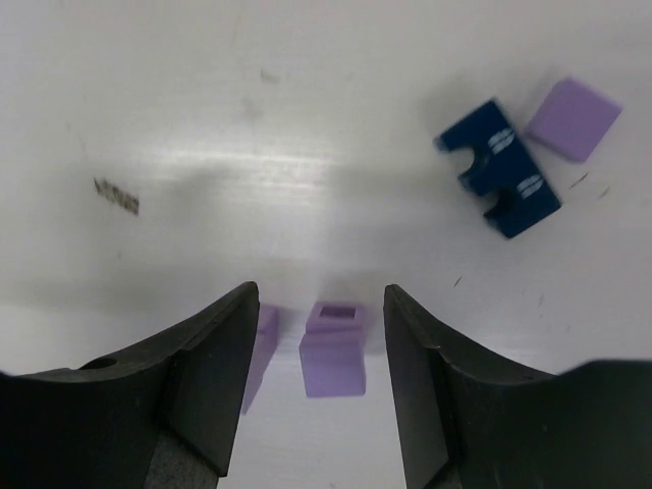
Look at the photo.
If I'm looking through this camera, how far away is the surface at (418, 424)? Answer in cm.
Answer:
8.8 cm
Need depth of the surface at (164, 449) from the camera. Answer in cm.
Answer:
7.2 cm
I want the one farther from the camera, the surface at (494, 206) or the surface at (448, 466).
Answer:
The surface at (494, 206)
What's the 3D distance the surface at (457, 280) to the surface at (494, 206)? Answer in cm.
Answer:
4.5 cm
the depth at the surface at (457, 280)? Answer in cm.
Answer:
22.4 cm
Please report the distance between the lens and the surface at (474, 175). Answer in cm.
Answer:
18.5 cm
